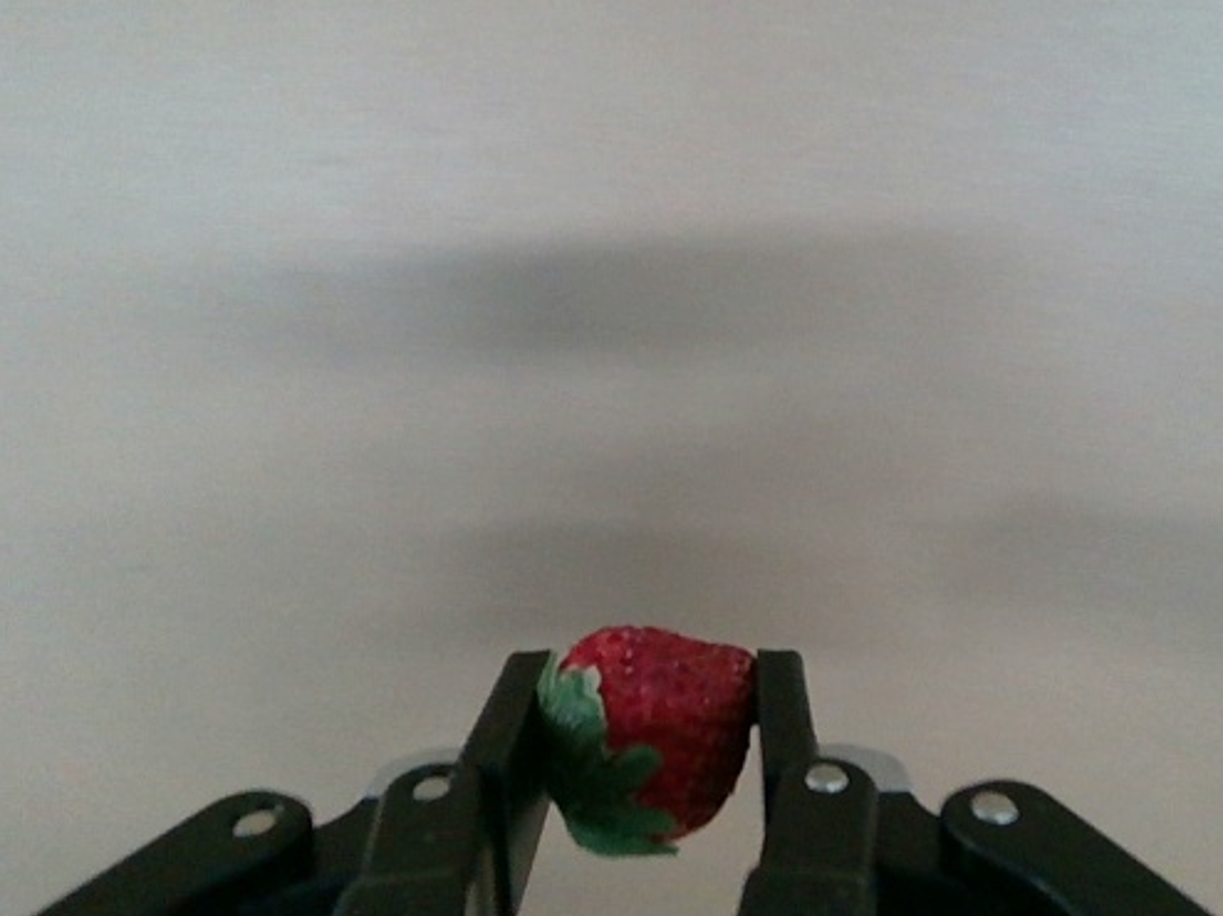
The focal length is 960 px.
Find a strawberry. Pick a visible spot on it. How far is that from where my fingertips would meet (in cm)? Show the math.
Where the fingertips would meet: pixel (653, 701), depth ≈ 16.4 cm
Strawberry: pixel (647, 709), depth ≈ 12.7 cm
Forward = object depth - fingertip depth = 12.7 - 16.4 = -3.7 cm
Right of the fingertips ≈ 0.2 cm
Down from the fingertips ≈ -1.2 cm
Total distance = √(forward² + right² + down²) = √((-3.7)² + 0.2² + (-1.2)²) = 3.9 cm
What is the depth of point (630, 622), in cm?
25.8
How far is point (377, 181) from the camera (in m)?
0.255
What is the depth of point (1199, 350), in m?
0.222
